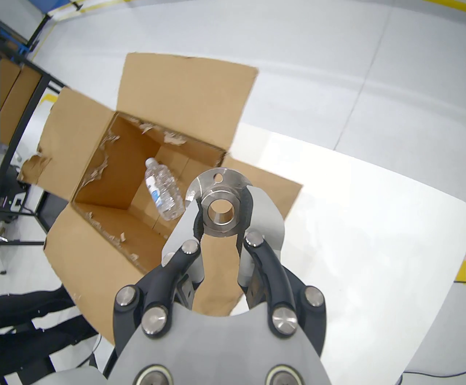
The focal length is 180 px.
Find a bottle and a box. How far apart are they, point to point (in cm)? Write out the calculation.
Bottle: pixel (161, 183), depth ≈ 44.1 cm
Box: pixel (178, 111), depth ≈ 30.4 cm
Gap in the image plane ≈ 14.5 cm
Depth gap = 44.1 − 30.4 = 13.7 cm
Total distance = √(gap in the image plane² + depth gap²) = √(14.5² + 13.7²) = 19.9 cm
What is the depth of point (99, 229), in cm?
34.0
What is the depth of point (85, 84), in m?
1.773
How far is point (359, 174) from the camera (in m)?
0.341
